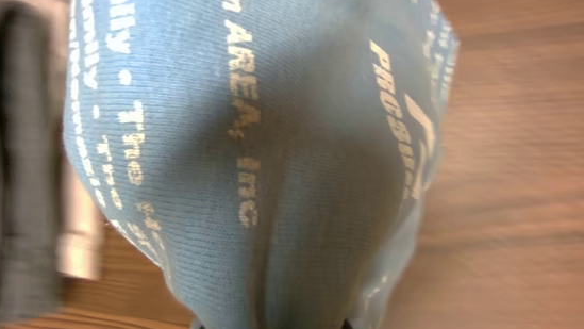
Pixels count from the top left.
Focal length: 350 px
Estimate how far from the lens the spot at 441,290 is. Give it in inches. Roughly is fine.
~9 in
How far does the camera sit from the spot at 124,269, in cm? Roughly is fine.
~29 cm
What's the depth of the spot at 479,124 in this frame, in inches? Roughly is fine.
~9 in
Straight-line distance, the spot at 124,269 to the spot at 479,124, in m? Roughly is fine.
~0.30 m
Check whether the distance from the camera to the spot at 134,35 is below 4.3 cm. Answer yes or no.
no
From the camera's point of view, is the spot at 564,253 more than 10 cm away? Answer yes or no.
yes
